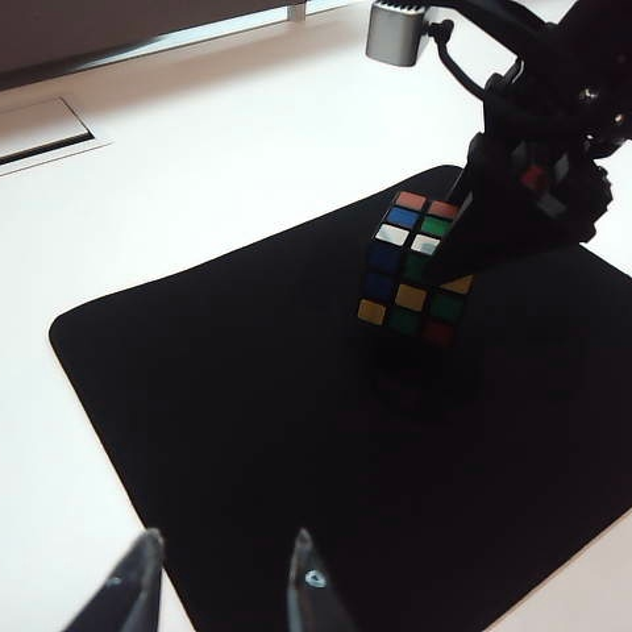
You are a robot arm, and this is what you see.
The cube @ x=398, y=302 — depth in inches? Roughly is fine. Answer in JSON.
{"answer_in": 14}
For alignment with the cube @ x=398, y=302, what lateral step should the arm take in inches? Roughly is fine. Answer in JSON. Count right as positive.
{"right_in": 3}
